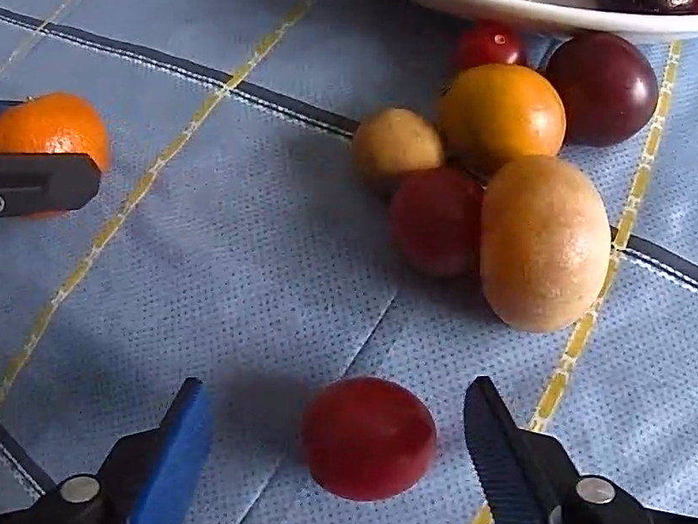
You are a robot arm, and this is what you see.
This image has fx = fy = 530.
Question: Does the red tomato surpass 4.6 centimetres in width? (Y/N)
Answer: N

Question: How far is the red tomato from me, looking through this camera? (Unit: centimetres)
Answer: 11.3

